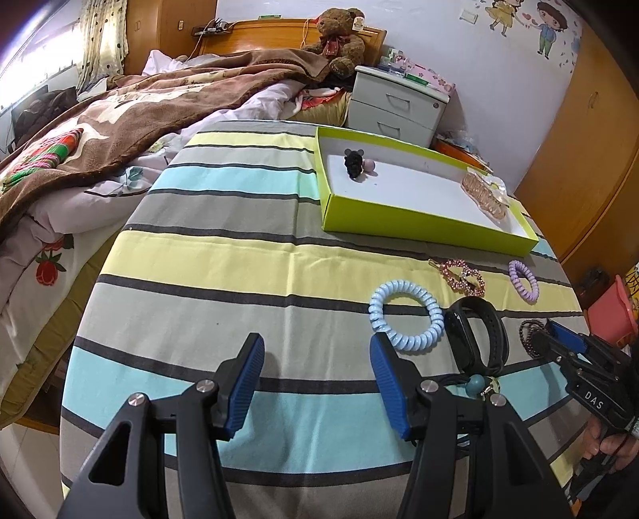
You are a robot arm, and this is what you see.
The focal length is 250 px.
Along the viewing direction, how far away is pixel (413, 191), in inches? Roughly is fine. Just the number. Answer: 10
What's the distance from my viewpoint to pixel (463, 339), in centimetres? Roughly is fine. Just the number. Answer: 14
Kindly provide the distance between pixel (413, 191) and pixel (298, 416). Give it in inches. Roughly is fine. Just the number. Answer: 10
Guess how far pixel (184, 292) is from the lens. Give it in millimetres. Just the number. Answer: 140
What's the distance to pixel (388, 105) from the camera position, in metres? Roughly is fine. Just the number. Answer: 0.80
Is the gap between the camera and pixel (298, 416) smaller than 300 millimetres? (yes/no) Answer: yes
